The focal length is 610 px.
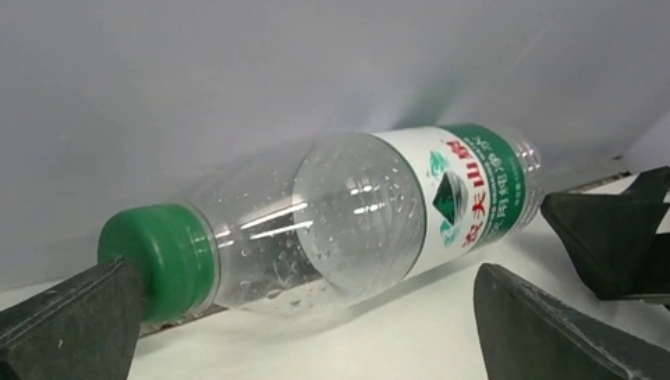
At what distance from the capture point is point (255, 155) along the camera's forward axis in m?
0.220

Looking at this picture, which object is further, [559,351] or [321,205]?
[321,205]

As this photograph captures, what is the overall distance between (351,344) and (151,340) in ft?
0.263

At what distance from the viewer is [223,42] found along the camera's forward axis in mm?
172

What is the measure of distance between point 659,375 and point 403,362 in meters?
0.168

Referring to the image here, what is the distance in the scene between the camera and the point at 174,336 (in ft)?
0.623

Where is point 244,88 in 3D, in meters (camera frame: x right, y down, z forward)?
(-0.029, -0.032, 0.193)

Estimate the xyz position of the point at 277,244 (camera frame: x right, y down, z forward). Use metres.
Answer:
(-0.018, 0.017, 0.189)

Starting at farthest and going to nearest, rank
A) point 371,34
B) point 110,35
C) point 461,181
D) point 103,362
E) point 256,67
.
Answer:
point 461,181 > point 371,34 > point 256,67 > point 110,35 > point 103,362

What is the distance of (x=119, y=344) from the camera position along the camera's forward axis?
13.2 centimetres

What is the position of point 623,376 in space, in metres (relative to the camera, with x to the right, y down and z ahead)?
(0.037, 0.024, 0.078)

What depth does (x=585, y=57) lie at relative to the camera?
0.389m

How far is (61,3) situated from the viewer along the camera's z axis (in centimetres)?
13.1

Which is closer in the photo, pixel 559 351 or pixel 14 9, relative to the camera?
pixel 559 351

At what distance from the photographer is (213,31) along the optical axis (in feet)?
0.547

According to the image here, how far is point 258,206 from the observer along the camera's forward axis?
0.621 feet

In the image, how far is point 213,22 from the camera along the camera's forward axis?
6.48 inches

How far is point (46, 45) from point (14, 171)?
0.038 m

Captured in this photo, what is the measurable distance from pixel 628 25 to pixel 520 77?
0.109 m

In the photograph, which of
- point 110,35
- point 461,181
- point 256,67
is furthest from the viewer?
point 461,181

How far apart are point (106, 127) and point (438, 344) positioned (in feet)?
0.548

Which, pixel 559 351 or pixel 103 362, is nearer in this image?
pixel 559 351

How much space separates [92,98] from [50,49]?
20mm
